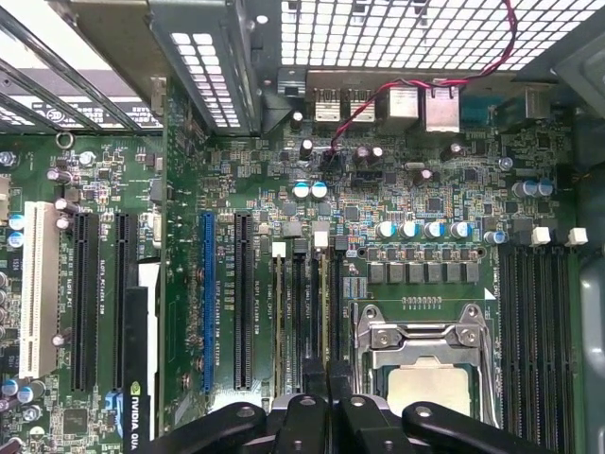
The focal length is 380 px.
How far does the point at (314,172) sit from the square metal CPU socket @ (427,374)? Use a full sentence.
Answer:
A straight line from the square metal CPU socket @ (427,374) to the point at (314,172) would be 122 millimeters long.
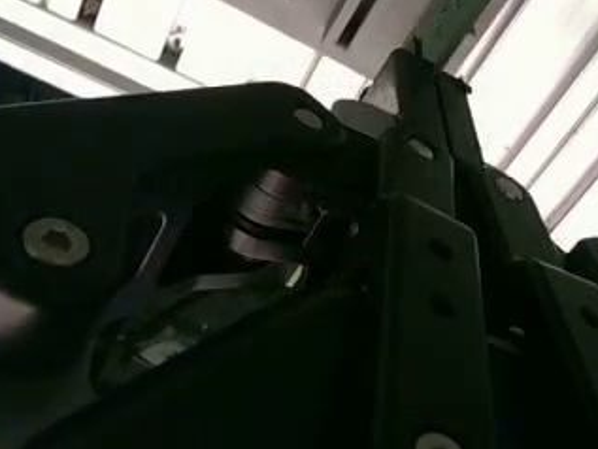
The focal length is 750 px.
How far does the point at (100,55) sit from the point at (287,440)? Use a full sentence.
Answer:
A straight line from the point at (287,440) to the point at (100,55) would be 303 millimeters long.
